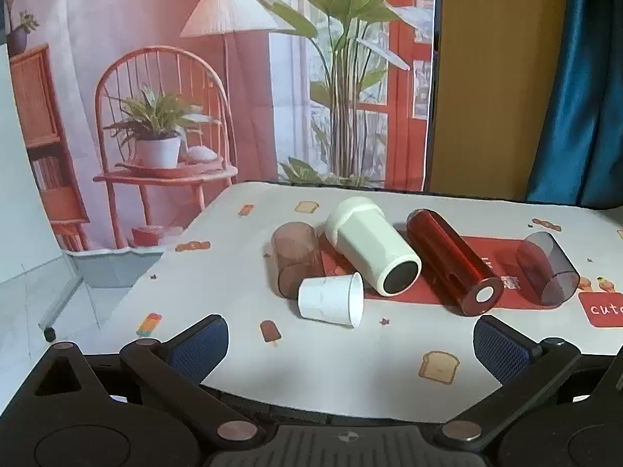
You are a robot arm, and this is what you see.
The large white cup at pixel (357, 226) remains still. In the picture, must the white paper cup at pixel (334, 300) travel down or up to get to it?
Up
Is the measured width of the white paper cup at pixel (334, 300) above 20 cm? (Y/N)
N
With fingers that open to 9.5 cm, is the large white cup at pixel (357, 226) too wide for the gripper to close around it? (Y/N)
N
